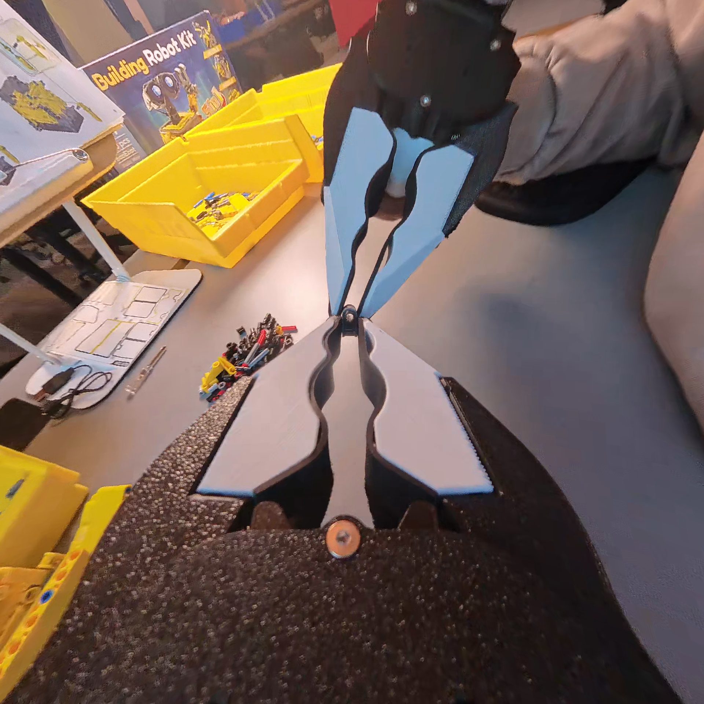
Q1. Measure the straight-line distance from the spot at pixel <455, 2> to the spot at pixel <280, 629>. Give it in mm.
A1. 234

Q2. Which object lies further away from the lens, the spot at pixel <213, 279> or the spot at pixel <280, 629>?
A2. spot at pixel <213, 279>

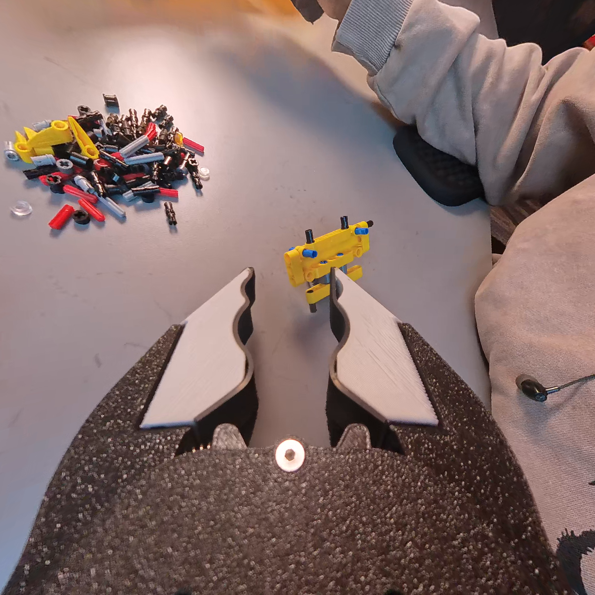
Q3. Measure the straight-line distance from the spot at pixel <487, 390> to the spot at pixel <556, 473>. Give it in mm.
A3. 72

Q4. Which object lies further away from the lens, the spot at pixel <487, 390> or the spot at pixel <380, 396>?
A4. spot at pixel <487, 390>

